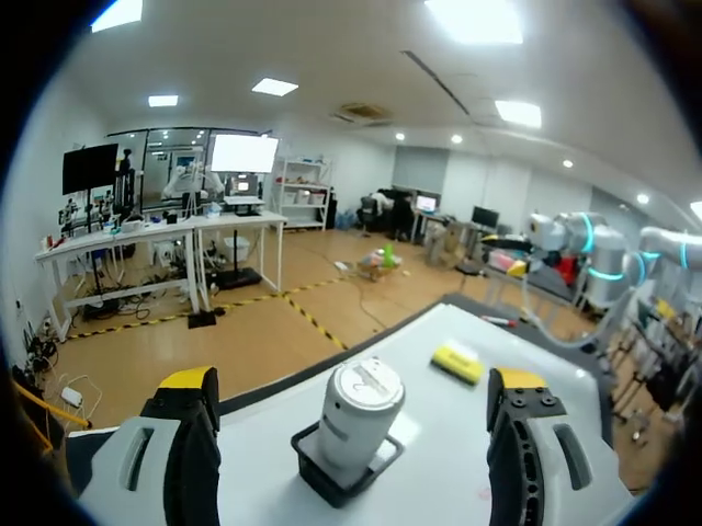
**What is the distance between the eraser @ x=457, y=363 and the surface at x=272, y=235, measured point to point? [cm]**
419.2 cm

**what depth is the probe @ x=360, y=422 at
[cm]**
10.7 cm

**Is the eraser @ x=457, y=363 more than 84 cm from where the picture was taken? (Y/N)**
N

